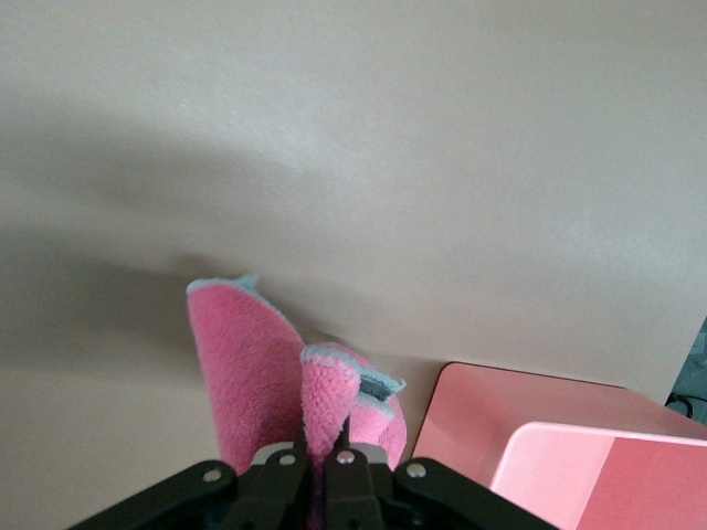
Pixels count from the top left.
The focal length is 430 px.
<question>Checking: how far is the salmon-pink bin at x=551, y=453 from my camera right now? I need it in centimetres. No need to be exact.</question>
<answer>~39 cm</answer>
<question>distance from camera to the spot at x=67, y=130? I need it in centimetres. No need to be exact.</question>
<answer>~23 cm</answer>
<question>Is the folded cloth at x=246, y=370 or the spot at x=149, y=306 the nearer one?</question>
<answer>The folded cloth at x=246, y=370</answer>
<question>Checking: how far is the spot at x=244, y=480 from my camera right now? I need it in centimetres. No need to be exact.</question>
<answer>~11 cm</answer>
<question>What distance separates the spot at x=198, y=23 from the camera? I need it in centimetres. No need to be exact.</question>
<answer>~23 cm</answer>
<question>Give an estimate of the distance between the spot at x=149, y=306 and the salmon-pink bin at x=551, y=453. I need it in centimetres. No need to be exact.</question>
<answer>~37 cm</answer>
